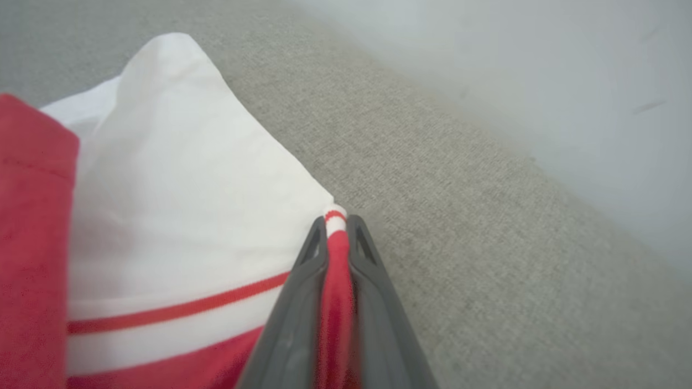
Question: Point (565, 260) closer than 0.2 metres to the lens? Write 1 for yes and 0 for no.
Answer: 1

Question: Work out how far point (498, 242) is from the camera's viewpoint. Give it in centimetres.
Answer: 9 centimetres

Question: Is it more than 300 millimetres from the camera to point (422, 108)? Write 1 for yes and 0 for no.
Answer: 0

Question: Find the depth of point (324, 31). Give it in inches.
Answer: 7 inches

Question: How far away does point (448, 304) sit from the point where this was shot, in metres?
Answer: 0.08 metres

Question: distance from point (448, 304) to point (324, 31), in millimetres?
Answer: 163 millimetres

